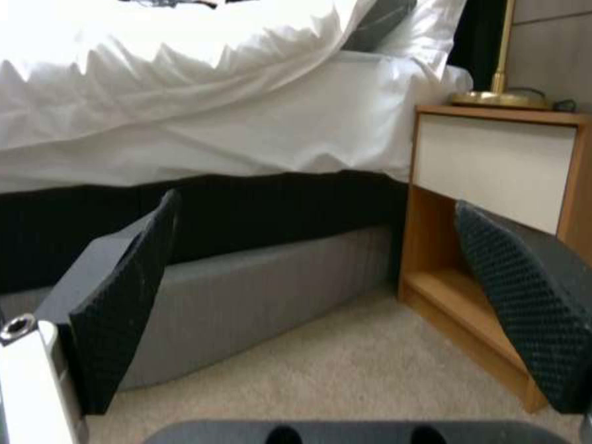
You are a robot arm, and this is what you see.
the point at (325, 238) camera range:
79.8 centimetres
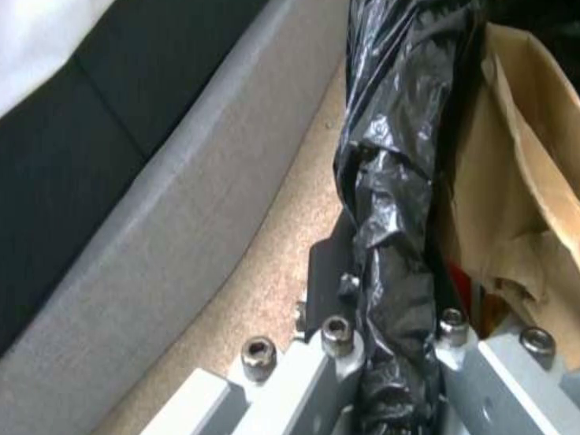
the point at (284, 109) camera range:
57.8 centimetres
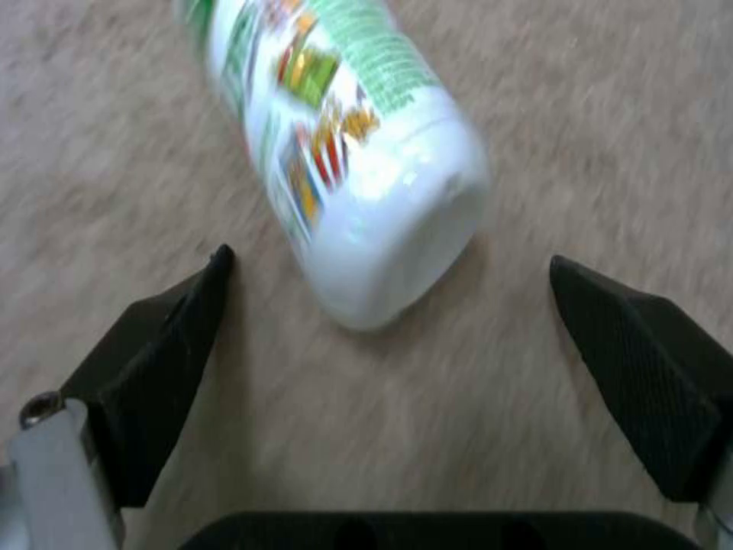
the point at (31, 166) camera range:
13.4 centimetres
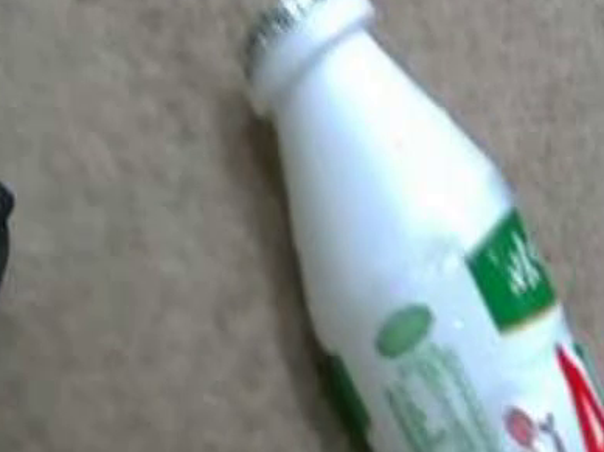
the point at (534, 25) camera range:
31.6 centimetres
